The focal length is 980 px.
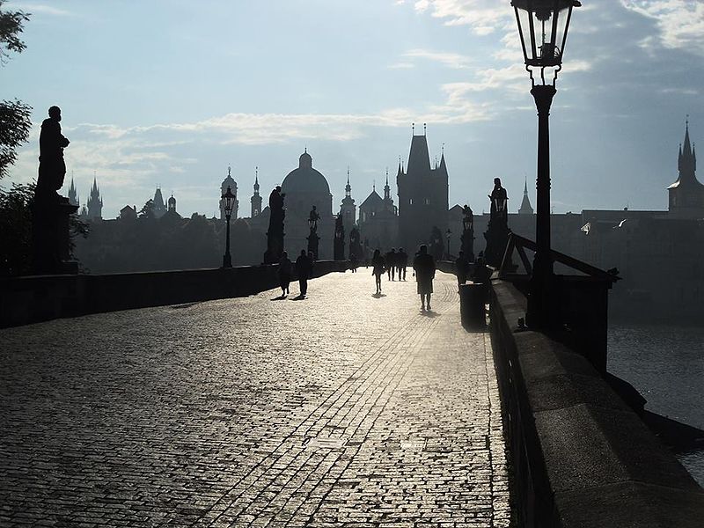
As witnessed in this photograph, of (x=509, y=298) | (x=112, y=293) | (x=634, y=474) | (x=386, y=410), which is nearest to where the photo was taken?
(x=634, y=474)

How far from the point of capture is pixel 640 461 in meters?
3.02

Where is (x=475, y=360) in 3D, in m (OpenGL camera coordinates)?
(1.65, -1.29, -13.06)

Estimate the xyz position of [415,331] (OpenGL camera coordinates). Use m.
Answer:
(1.16, -1.23, -17.81)

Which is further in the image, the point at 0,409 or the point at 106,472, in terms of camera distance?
the point at 0,409

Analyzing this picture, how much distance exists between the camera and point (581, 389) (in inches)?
183

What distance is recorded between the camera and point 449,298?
97.7 feet

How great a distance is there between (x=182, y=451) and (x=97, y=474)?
0.86m

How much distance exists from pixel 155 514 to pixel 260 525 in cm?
62

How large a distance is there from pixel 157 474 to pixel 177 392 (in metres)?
3.61

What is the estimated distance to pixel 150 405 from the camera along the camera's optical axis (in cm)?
911

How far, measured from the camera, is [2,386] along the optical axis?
9969 mm

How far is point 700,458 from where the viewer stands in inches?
1265

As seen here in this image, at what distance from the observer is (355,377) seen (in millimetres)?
11227

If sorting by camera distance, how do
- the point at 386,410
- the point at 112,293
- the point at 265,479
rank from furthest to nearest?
the point at 112,293 > the point at 386,410 > the point at 265,479

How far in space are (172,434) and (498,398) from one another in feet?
11.4

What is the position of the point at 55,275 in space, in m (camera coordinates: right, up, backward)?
(-5.96, -0.24, -19.58)

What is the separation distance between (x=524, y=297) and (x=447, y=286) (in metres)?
26.8

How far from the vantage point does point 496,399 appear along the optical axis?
9.55m

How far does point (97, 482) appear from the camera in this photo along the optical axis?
19.9 feet

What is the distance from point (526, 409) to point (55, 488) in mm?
2959

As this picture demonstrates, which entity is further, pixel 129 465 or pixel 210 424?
pixel 210 424

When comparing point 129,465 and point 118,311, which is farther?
point 118,311
